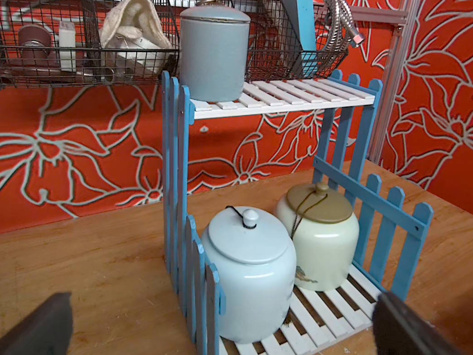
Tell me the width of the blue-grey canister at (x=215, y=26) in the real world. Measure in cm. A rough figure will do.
approx. 7 cm
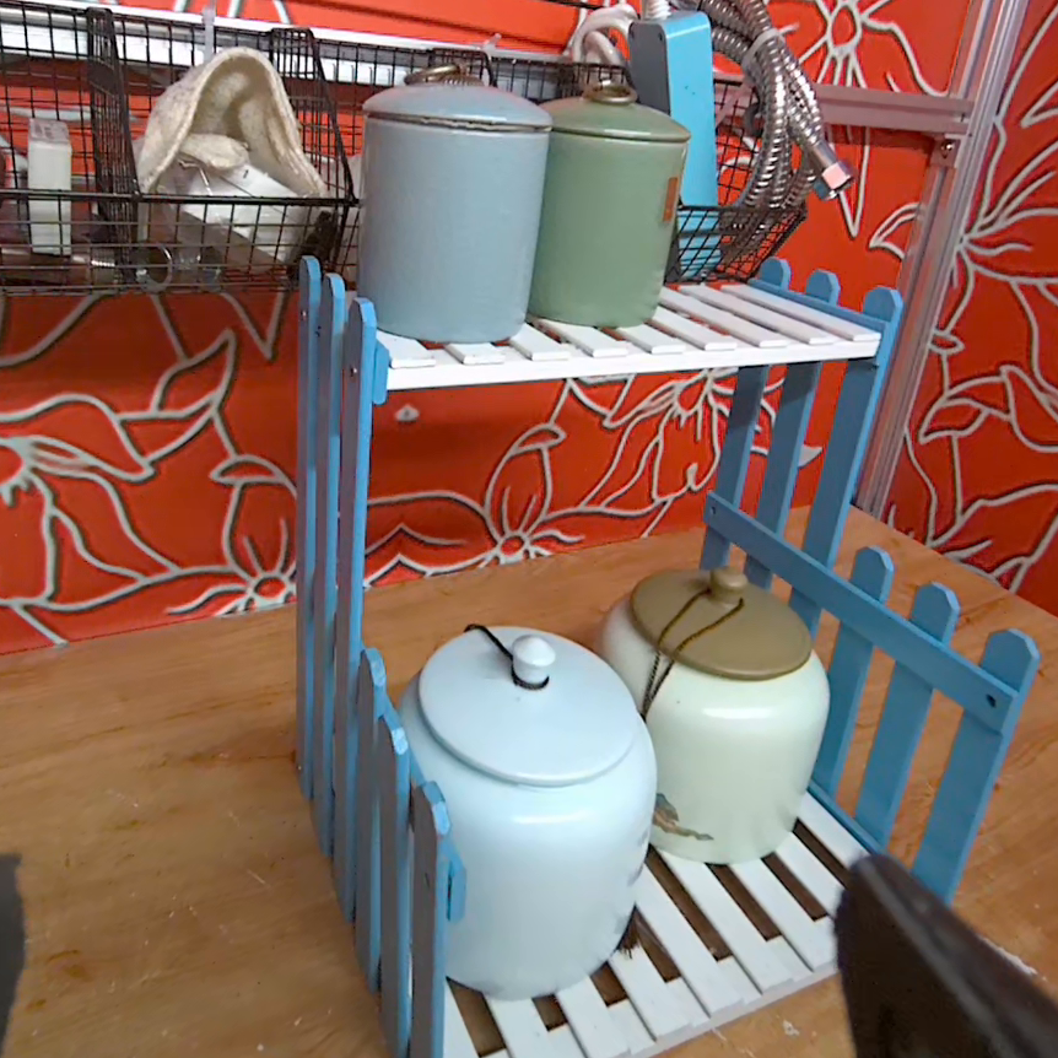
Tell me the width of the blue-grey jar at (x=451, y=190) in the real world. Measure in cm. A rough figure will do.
approx. 7 cm
